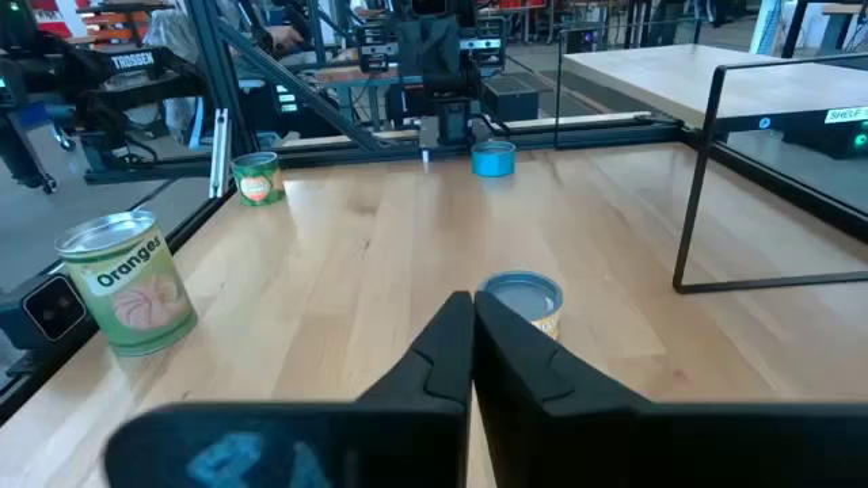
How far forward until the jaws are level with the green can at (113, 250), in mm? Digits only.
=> 197
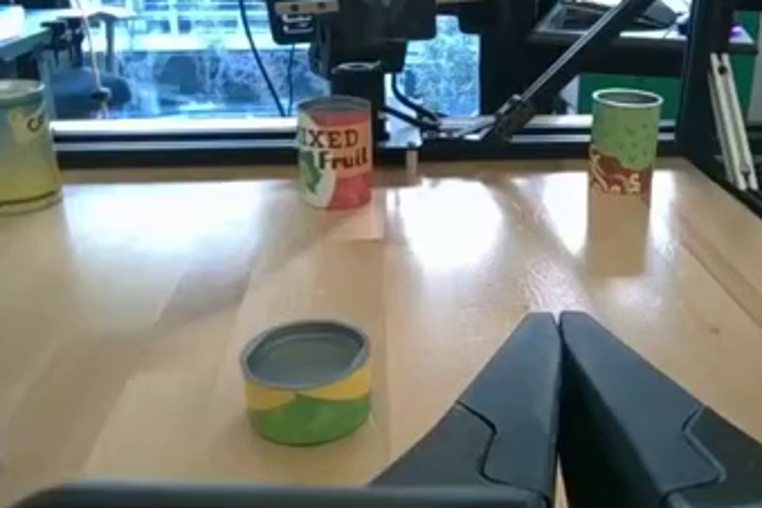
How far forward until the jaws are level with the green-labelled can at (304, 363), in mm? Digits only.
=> 231
